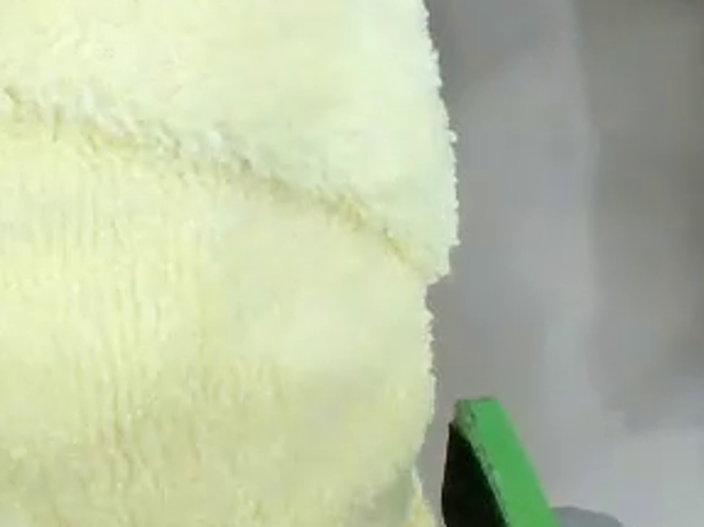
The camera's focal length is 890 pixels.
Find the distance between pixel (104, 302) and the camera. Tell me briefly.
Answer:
Along the camera's viewing axis, pixel (104, 302) is 8.5 centimeters out.
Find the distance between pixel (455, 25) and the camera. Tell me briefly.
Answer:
Along the camera's viewing axis, pixel (455, 25) is 17.1 centimeters out.
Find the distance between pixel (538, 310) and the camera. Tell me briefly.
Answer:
Along the camera's viewing axis, pixel (538, 310) is 21.2 centimeters out.
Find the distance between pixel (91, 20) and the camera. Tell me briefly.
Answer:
Along the camera's viewing axis, pixel (91, 20) is 7.4 centimeters out.
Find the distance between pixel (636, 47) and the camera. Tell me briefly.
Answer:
Along the camera's viewing axis, pixel (636, 47) is 19.5 centimeters out.
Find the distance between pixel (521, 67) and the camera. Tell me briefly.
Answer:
Along the camera's viewing axis, pixel (521, 67) is 18.2 centimeters out.
